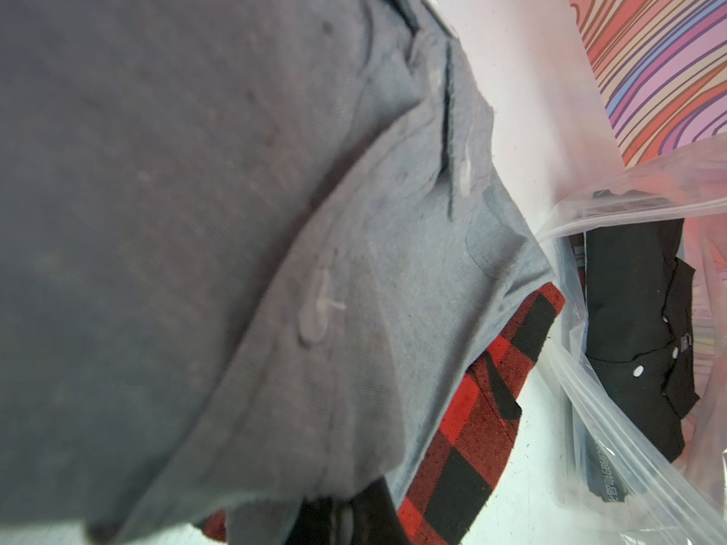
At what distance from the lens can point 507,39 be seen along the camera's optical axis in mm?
313

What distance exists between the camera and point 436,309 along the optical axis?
15.9 centimetres

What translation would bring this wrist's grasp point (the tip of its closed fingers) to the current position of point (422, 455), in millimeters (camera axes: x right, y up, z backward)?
(34, -33, -53)

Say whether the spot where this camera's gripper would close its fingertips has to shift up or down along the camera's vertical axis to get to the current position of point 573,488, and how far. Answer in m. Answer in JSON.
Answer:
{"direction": "down", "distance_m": 0.174}

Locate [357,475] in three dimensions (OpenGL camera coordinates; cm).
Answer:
(-0.2, -4.4, -7.1)

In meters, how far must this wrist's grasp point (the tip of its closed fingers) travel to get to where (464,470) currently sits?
0.109

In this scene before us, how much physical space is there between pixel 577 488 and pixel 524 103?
40.2cm

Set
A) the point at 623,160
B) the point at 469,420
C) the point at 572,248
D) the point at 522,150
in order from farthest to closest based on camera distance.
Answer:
the point at 623,160, the point at 572,248, the point at 522,150, the point at 469,420

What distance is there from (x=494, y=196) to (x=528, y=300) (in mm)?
71

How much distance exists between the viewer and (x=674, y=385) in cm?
36.9

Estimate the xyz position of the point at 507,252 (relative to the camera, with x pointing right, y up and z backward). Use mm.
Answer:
(85, 11, -187)

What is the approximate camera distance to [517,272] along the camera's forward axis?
0.622 ft

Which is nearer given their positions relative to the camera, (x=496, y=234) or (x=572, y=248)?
(x=496, y=234)

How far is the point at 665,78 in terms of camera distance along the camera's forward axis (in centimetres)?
46.9

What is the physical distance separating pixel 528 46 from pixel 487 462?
389mm

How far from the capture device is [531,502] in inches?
11.76

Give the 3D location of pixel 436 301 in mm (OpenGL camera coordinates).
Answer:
(37, -14, -158)

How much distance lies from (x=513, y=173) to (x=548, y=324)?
156 millimetres

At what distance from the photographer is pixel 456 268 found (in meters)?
0.168

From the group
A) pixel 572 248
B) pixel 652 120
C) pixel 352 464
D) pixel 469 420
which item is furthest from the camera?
pixel 652 120

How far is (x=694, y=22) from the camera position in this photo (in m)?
0.417

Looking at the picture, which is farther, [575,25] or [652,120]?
[652,120]

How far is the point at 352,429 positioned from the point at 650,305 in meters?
0.386

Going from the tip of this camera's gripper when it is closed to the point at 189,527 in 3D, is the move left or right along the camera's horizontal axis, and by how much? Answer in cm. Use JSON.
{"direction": "left", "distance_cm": 6.6}

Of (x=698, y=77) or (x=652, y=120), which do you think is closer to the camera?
(x=698, y=77)

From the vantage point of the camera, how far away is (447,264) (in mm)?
163

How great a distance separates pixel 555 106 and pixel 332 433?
0.443 meters
